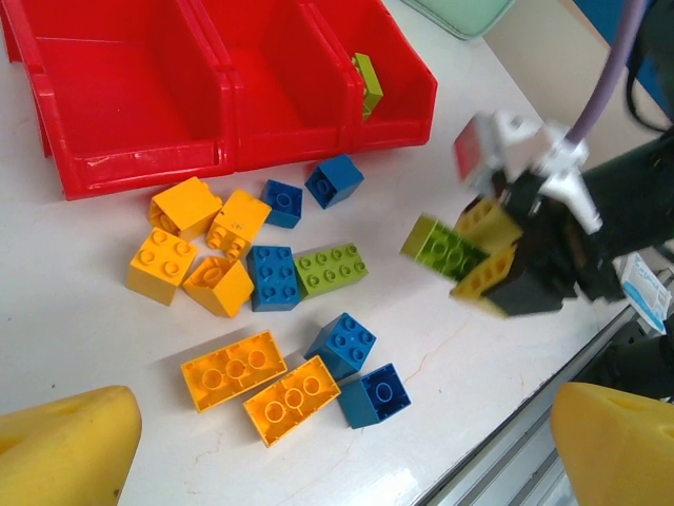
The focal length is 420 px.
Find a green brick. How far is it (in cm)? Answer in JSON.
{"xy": [442, 246], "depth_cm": 28.5}
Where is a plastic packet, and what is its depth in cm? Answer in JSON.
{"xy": [642, 290], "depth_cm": 59.9}
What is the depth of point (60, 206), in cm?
28.2
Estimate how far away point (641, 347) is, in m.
0.455
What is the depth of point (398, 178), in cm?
46.1
